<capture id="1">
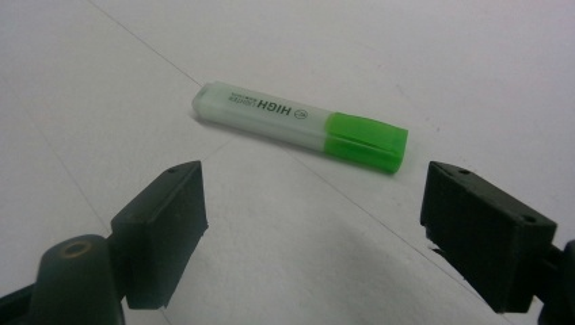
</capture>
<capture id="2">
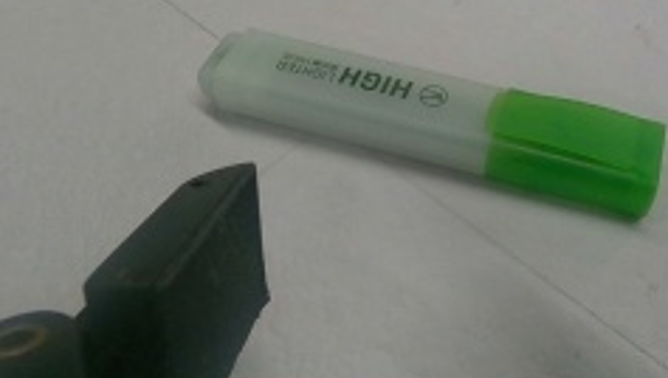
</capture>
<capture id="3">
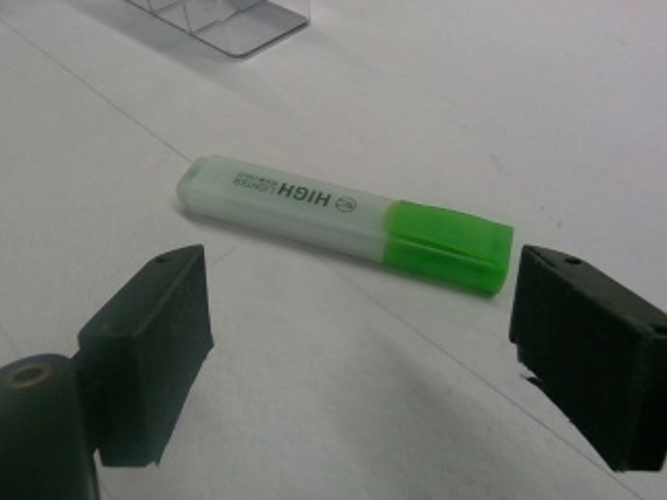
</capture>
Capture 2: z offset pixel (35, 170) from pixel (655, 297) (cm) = 5
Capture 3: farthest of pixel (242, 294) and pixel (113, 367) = pixel (242, 294)
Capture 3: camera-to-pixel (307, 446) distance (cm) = 12
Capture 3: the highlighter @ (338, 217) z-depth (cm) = 15
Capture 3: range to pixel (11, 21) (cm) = 29
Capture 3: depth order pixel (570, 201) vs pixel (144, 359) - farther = pixel (570, 201)
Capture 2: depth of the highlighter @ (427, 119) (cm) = 15
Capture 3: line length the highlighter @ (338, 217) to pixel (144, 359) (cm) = 10
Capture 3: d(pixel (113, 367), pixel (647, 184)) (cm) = 20
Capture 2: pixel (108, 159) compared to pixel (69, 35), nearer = pixel (108, 159)
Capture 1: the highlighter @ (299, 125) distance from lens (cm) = 16
